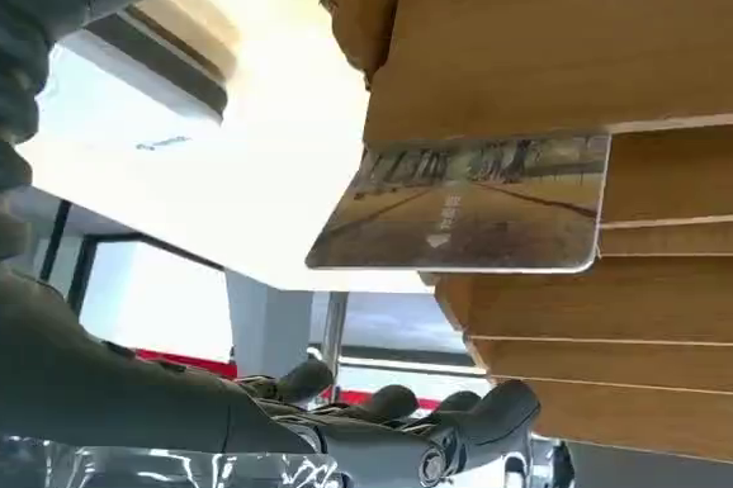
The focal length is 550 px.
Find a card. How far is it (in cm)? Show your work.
Position in the image: (472, 204)
Opposite edges: (339, 202), (600, 202)
Size in the image = 600 - 339 = 261 px
Actual size ~ 5.3 cm
Depth = focal length * actual size / size in the image = 550 * 5.3 / 261 = 11.2 cm
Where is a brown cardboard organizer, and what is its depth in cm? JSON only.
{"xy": [674, 48], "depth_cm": 10.7}
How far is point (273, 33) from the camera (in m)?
0.23
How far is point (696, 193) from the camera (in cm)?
12.3
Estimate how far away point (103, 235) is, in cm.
349.0
